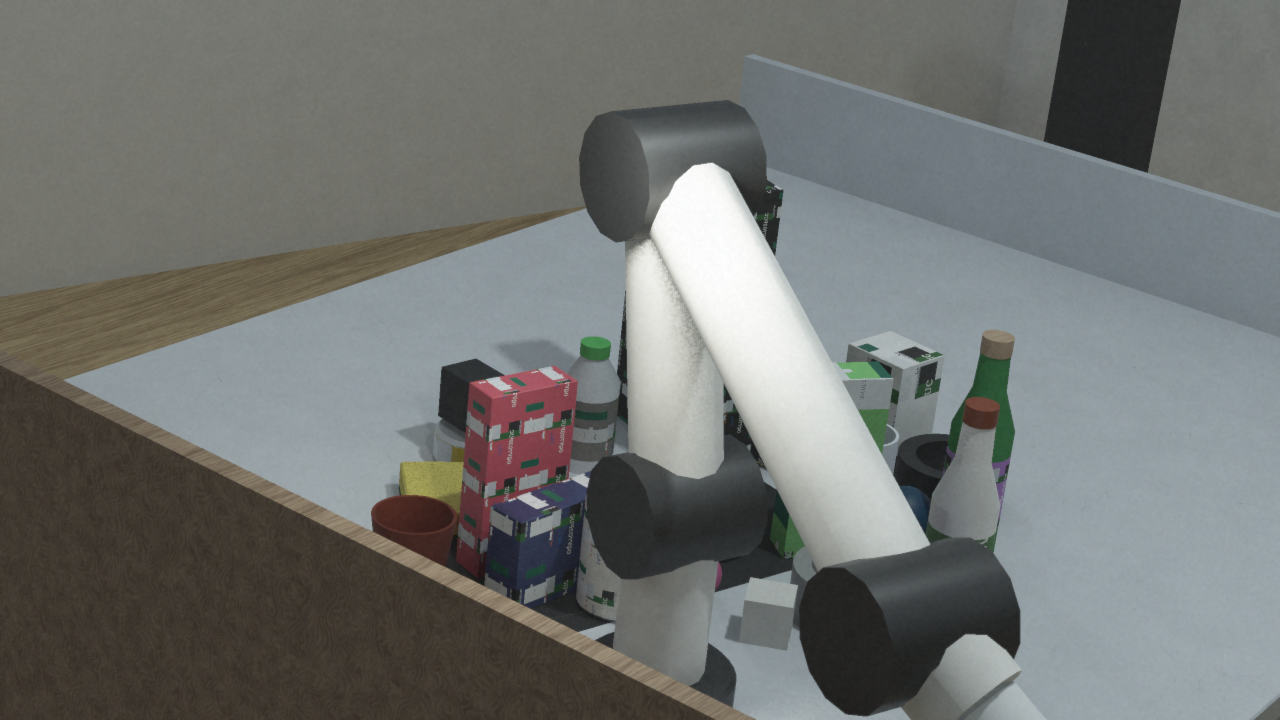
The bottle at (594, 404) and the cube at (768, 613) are 0.35 meters apart.
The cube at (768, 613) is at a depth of 2.04 meters.
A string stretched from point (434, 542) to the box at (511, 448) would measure 0.12 meters.
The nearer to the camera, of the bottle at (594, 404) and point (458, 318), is the bottle at (594, 404).
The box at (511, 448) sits 2.08 meters from the camera.
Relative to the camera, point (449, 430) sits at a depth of 2.32 meters.
